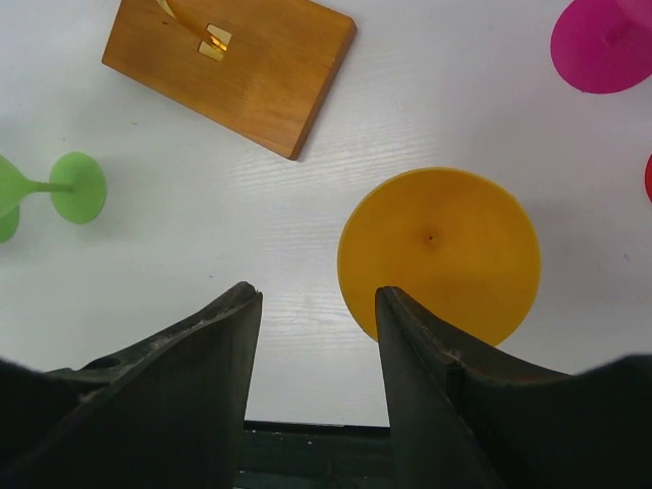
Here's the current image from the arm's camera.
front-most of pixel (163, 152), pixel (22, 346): pixel (163, 152)
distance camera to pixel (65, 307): 0.44 m
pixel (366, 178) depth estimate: 0.34 m
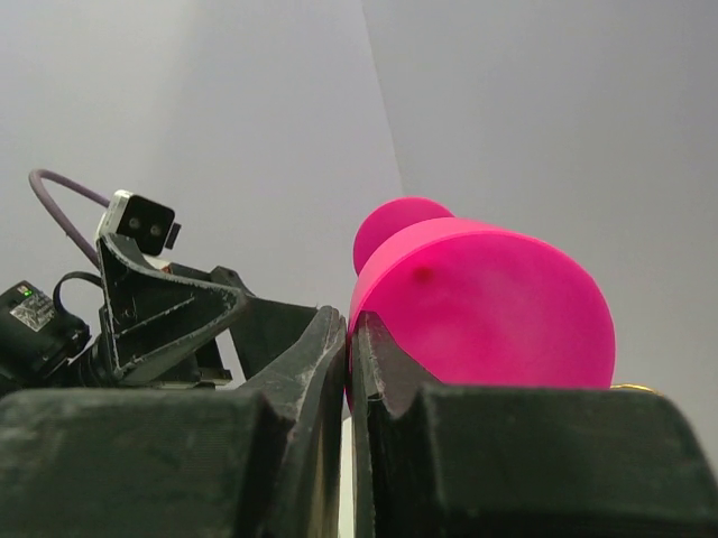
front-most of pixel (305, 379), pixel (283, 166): pixel (305, 379)
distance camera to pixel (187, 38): 0.65 m
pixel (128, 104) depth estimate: 0.63 m
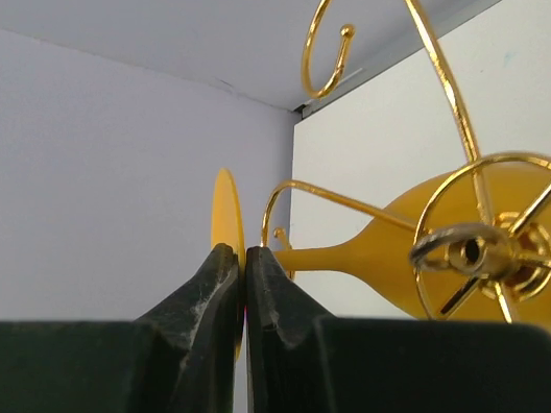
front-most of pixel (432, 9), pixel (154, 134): pixel (432, 9)
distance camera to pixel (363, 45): 0.66 m
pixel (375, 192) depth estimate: 0.62 m
